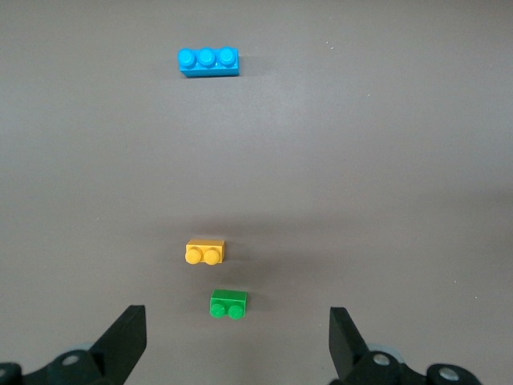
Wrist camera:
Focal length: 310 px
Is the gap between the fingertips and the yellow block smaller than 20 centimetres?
No.

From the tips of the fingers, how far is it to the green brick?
Close to 40.2 centimetres.

